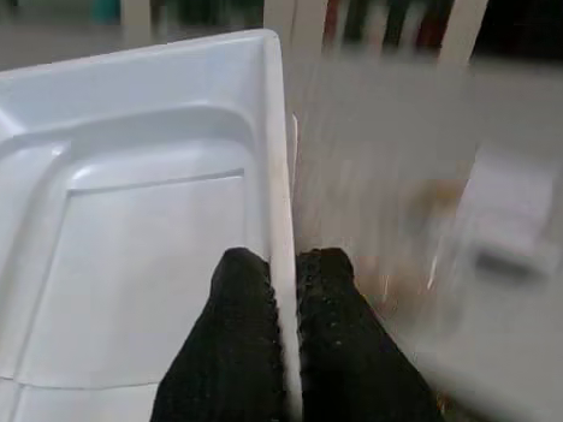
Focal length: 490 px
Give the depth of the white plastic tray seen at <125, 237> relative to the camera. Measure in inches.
6.2 inches
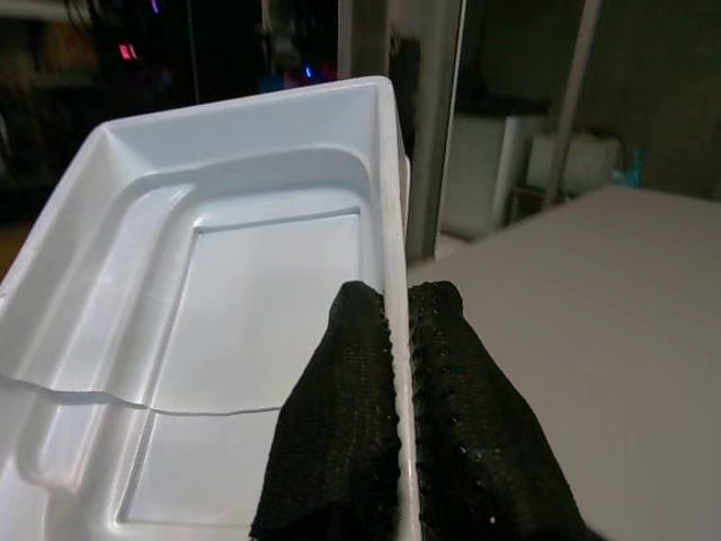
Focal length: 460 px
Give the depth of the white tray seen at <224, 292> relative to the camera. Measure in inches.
5.5 inches
